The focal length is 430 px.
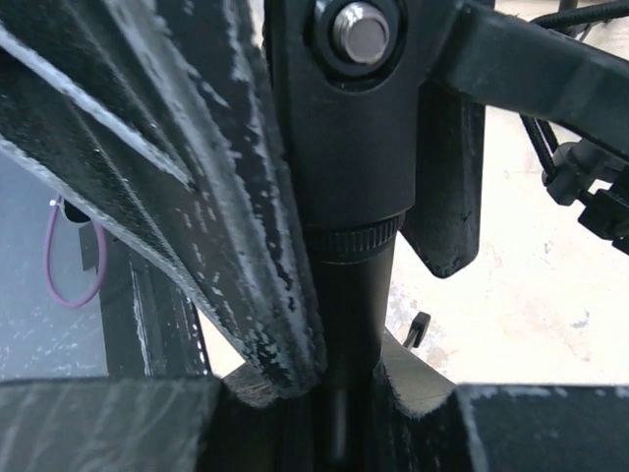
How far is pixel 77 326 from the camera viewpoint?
513mm

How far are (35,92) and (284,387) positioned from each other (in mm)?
61

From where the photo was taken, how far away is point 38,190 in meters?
0.63

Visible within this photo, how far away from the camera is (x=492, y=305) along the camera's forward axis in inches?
14.51

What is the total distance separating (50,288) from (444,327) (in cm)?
47.8

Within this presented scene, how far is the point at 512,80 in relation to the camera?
2.55 inches

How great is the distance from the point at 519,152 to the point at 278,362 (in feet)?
1.37

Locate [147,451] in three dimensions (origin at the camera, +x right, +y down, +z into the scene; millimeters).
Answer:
(-12, 15, 31)

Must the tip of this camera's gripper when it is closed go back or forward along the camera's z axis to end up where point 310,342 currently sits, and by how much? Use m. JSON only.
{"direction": "back", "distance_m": 0.080}

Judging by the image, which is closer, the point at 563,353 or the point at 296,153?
the point at 296,153

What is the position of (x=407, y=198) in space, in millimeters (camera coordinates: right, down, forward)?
(14, -6, 65)

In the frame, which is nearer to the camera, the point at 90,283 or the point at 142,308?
the point at 142,308

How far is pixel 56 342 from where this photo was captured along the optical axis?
514 millimetres

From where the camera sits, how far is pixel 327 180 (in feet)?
0.20

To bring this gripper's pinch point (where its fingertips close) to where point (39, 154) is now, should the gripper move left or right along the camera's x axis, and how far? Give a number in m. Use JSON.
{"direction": "left", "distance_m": 0.050}

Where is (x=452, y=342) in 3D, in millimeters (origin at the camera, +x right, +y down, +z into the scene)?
(123, 95, 369)

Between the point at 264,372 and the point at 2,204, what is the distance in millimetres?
731

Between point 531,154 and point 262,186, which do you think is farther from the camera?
point 531,154

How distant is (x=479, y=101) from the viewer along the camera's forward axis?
0.07 metres

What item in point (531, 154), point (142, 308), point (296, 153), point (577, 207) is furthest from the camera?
point (142, 308)

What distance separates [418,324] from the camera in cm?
37.6

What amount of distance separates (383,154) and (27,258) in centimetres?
65.3

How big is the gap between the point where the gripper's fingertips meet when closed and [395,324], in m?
0.26

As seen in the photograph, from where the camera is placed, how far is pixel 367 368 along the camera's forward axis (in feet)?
0.27

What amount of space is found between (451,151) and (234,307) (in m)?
0.04

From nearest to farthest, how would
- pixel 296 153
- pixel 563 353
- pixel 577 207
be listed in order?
1. pixel 296 153
2. pixel 563 353
3. pixel 577 207

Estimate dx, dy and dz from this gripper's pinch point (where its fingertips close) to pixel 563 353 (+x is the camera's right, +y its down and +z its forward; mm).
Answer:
(197, 69, 187)
